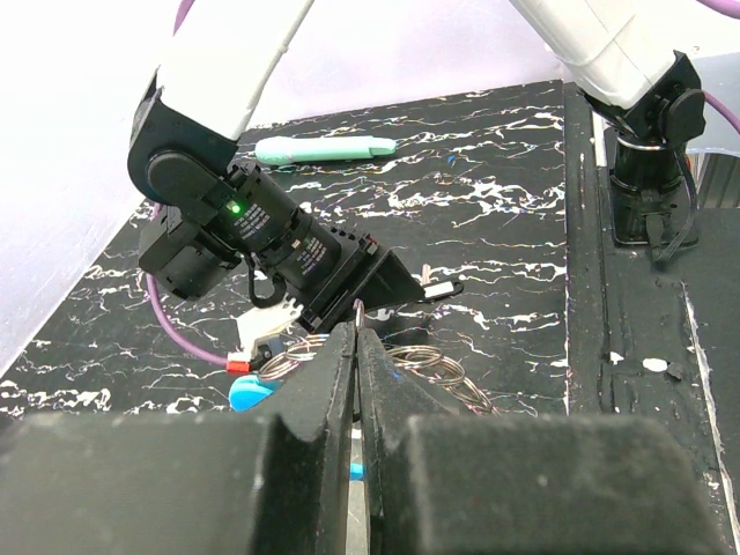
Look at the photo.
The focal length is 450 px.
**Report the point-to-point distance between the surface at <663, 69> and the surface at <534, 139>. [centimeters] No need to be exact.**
around 23 cm

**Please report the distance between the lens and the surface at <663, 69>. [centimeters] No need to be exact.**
around 37 cm

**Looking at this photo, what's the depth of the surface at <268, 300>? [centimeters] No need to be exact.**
around 40 cm

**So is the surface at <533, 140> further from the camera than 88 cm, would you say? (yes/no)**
no

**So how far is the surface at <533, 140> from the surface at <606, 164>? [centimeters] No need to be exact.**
around 10 cm

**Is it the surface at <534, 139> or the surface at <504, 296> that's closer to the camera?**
the surface at <504, 296>

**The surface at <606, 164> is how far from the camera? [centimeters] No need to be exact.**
around 53 cm

